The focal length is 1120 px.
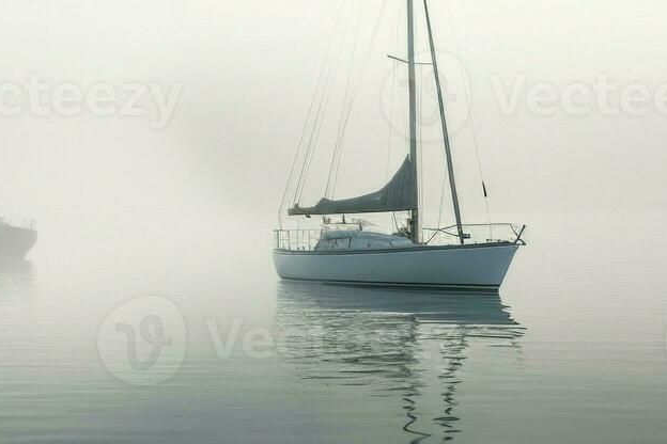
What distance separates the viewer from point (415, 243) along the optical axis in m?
54.9

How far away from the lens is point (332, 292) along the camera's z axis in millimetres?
58782

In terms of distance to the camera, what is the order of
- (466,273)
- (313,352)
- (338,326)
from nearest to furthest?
(313,352), (338,326), (466,273)

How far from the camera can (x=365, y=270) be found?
56990 millimetres

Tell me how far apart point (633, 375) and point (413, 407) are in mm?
8867

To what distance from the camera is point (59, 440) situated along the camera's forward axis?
2037cm

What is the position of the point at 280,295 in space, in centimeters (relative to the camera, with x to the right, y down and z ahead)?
(-286, 386, 5961)

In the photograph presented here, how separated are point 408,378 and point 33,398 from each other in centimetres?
940

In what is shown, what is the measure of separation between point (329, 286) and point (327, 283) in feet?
2.49

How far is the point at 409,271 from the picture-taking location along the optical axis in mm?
54300

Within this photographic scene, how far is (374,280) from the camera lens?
56.8 meters

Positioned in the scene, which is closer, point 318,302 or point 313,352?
point 313,352

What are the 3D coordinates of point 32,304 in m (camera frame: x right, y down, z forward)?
(-14.14, 3.93, 51.83)

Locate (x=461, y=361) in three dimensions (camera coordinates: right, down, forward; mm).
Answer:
(3527, 3895, 32448)

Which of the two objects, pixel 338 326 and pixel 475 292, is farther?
pixel 475 292

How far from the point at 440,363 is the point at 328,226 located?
29200 mm

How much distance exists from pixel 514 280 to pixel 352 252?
17135 millimetres

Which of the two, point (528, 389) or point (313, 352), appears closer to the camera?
point (528, 389)

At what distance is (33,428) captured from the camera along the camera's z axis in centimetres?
2152

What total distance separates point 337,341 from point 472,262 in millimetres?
15374

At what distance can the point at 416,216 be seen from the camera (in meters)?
55.7

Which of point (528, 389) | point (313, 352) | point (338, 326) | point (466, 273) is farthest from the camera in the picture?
point (466, 273)

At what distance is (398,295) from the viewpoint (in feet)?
186
